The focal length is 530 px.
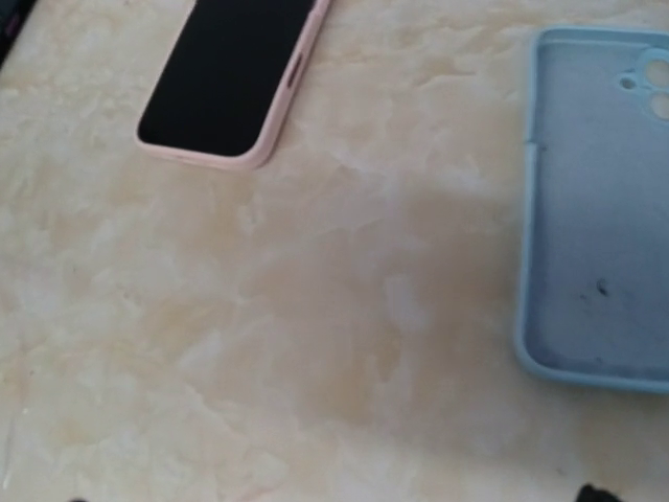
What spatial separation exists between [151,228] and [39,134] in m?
0.112

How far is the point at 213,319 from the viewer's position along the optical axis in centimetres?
22.4

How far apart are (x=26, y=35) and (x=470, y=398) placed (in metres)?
0.356

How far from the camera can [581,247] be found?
19.1cm

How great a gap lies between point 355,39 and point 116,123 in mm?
134

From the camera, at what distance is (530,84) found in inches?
8.36

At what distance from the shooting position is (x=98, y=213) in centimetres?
25.7

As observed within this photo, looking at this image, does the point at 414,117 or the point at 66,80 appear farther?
the point at 66,80

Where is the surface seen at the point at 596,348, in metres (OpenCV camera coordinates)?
(0.097, 0.035, 0.179)

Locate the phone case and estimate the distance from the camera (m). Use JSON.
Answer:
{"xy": [601, 209], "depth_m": 0.193}

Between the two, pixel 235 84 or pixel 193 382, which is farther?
pixel 235 84

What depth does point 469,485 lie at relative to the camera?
18.0 cm

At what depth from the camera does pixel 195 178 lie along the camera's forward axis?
248 mm

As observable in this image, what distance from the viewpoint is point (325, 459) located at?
0.195 metres

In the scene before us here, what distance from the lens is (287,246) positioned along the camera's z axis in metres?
0.225

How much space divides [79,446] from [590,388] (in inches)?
8.51

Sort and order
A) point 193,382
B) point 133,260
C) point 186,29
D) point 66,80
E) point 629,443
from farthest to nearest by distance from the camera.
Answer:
point 66,80
point 186,29
point 133,260
point 193,382
point 629,443

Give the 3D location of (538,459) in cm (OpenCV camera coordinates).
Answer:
(7.5, 7.5, 17.7)
